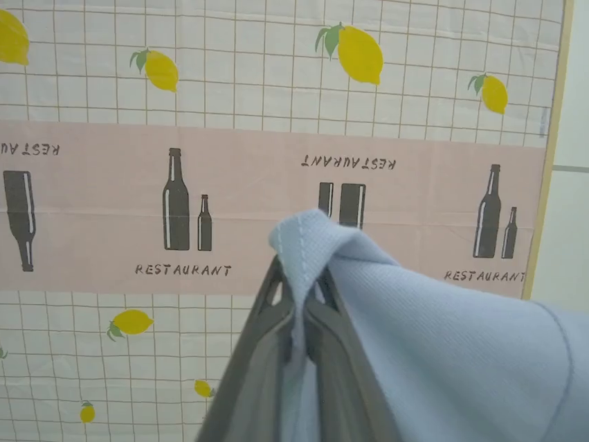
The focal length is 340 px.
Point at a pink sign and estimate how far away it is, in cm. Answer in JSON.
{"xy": [43, 206], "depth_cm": 55.1}
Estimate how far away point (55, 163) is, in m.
0.537
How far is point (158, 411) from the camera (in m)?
0.639
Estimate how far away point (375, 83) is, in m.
0.545
